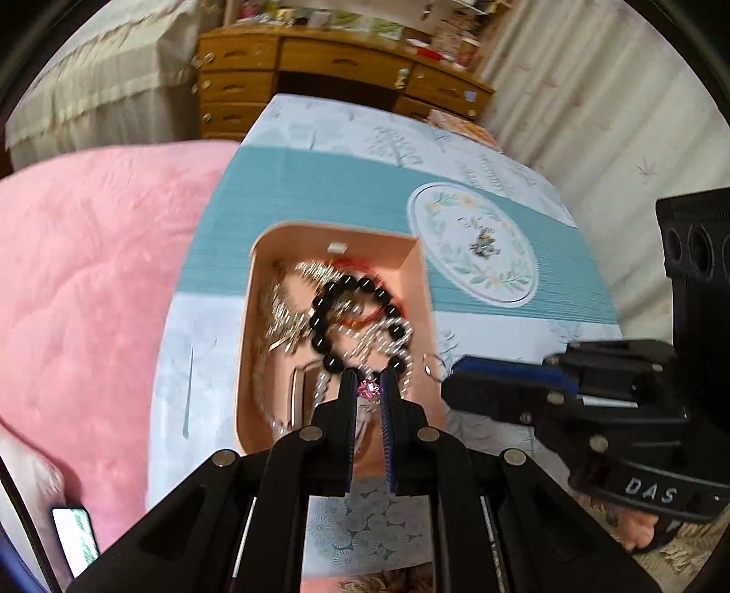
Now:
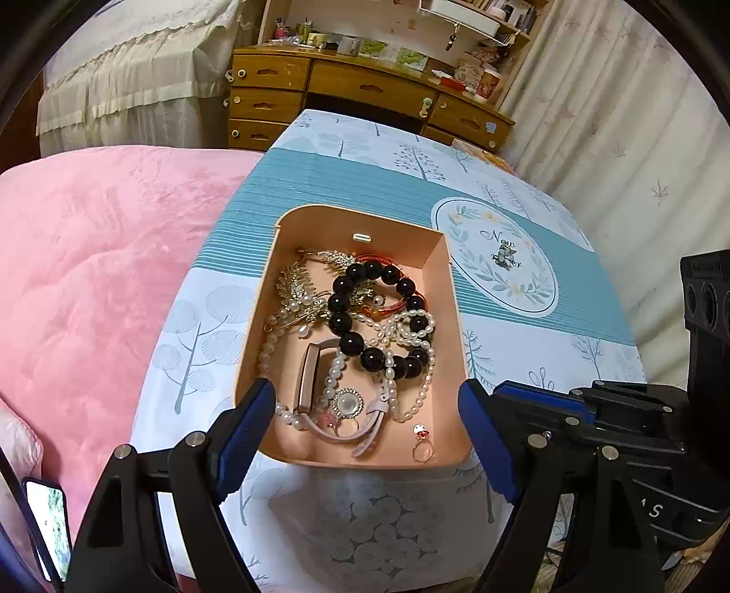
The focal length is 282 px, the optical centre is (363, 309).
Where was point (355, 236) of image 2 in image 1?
[330, 247]
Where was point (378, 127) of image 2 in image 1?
[351, 109]
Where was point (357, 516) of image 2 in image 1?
[351, 509]
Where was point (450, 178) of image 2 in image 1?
[427, 161]
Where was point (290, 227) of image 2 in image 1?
[266, 246]
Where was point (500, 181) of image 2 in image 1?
[479, 159]
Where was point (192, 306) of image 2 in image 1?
[183, 333]
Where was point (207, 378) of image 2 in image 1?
[207, 403]
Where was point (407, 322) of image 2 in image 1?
[386, 329]
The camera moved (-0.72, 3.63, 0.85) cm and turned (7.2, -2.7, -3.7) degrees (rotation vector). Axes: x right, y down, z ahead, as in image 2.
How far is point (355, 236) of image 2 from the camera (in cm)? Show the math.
Same point in image 1: (330, 247)
Lens distortion: small
With the camera's turn undone = (330, 247) rotated by (-7.2, 2.7, 3.7) degrees = (347, 282)
Disparity in y = 282 − 236 = 46 px
Pixels from centre = 282 − 309 = -27 px
Depth = (focal length × move down − pixels from centre × move ahead) ÷ disparity = (282 × 3.63 − (-27) × 0.85) ÷ 46 = (1023.66 − (-22.95)) ÷ 46 = 1046.61 ÷ 46 = 22.8 cm
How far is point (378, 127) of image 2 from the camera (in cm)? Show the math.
Same point in image 1: (351, 109)
Lens distortion: too large to triangulate
Depth ≈ 46.0 cm
